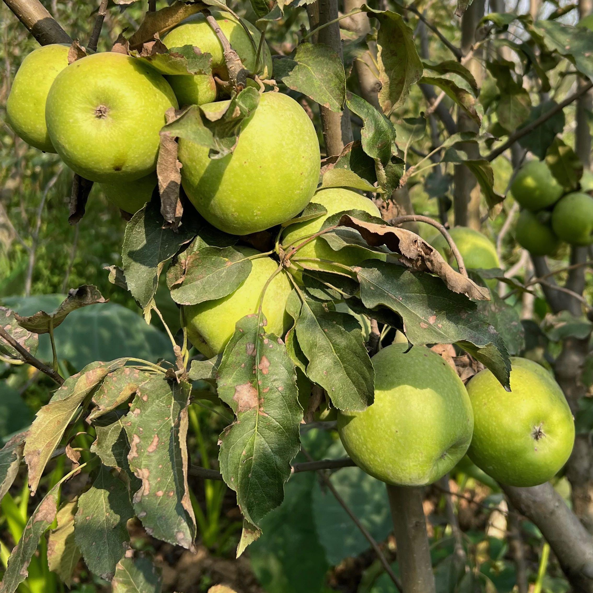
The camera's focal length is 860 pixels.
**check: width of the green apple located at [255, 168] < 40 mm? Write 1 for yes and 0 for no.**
0

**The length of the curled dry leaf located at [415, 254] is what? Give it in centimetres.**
8.3 cm or so.

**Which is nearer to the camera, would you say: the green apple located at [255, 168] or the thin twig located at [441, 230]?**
Closer: the green apple

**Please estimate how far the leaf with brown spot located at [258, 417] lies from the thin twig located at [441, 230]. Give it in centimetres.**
~15.3 cm

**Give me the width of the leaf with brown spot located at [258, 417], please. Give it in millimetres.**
40 mm or so.

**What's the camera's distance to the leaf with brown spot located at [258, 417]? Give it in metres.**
It's 0.419 m away.

